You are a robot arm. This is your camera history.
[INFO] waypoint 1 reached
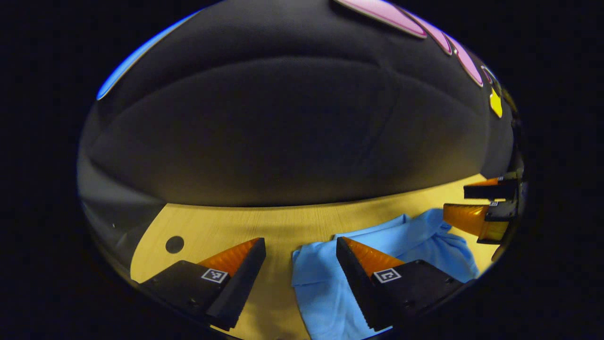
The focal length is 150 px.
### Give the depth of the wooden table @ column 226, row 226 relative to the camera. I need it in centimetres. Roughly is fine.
Around 25 centimeters.

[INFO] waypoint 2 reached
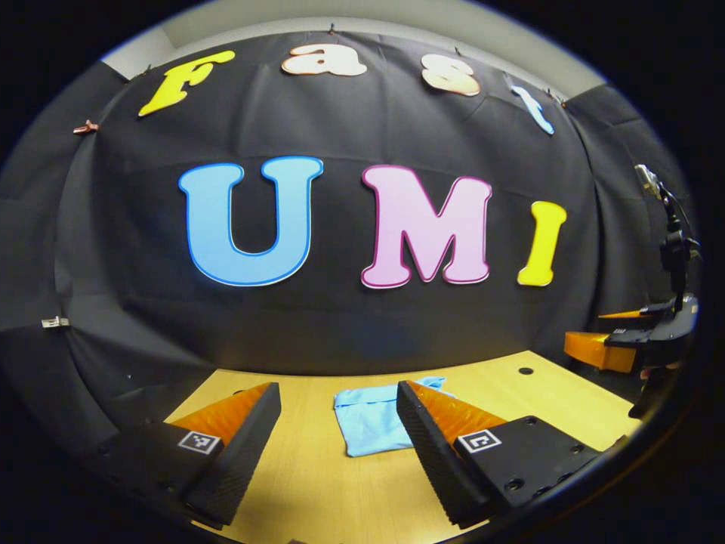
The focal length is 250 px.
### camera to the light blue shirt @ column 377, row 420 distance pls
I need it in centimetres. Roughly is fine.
Around 45 centimeters.

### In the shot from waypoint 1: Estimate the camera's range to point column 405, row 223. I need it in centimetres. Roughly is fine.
Around 23 centimeters.

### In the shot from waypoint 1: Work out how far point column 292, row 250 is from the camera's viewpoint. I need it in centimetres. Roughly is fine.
Around 22 centimeters.

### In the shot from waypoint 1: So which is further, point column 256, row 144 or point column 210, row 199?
Point column 210, row 199.

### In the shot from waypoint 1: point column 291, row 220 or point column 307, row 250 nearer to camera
Point column 307, row 250.

